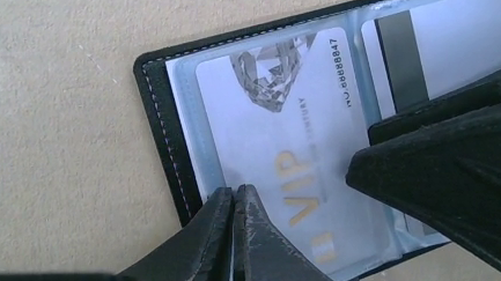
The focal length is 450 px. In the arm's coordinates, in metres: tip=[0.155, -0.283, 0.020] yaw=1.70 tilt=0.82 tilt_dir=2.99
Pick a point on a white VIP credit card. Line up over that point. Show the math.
White VIP credit card: pixel (282, 100)
Going straight down, the gripper lands at: (225, 189)
Offset right in the image ≈ 0.017 m
Offset up in the image ≈ 0.032 m
Image right, in the arm's axes = (cos(yaw), sin(yaw)) = (cos(1.70), sin(1.70)) = (-0.129, 0.992)
Image up, in the arm's axes = (-sin(yaw), cos(yaw)) = (-0.992, -0.129)
Move = offset right × image right + offset up × image up = 0.017 × (-0.129, 0.992) + 0.032 × (-0.992, -0.129) = (-0.034, 0.013) m
Goal = tip + move = (0.155, -0.283) + (-0.034, 0.013) = (0.121, -0.270) m
Length of the move = √((-0.034)² + 0.013²) = 0.036 m
Lined up already (within 0.02 m)? 0.036 ≥ 0.02, so no
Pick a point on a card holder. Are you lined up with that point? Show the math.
Card holder: pixel (398, 47)
Going straight down, the gripper lands at: (225, 189)
Offset right in the image ≈ 0.062 m
Offset up in the image ≈ 0.051 m
Image right, in the arm's axes = (cos(yaw), sin(yaw)) = (cos(1.70), sin(1.70)) = (-0.129, 0.992)
Image up, in the arm's axes = (-sin(yaw), cos(yaw)) = (-0.992, -0.129)
Move = offset right × image right + offset up × image up = 0.062 × (-0.129, 0.992) + 0.051 × (-0.992, -0.129) = (-0.059, 0.055) m
Goal = tip + move = (0.155, -0.283) + (-0.059, 0.055) = (0.096, -0.228) m
Length of the move = √((-0.059)² + 0.055²) = 0.081 m
Lined up (within 0.02 m)? 0.081 ≥ 0.02, so no
